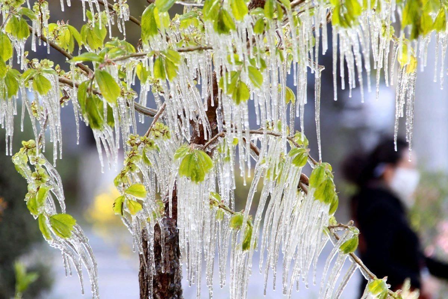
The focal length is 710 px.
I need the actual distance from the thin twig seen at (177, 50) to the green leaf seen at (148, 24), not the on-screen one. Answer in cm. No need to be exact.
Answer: ~6 cm
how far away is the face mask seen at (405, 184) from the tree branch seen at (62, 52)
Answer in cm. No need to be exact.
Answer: ~162 cm
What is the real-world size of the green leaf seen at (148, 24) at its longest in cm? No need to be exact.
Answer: ~5 cm
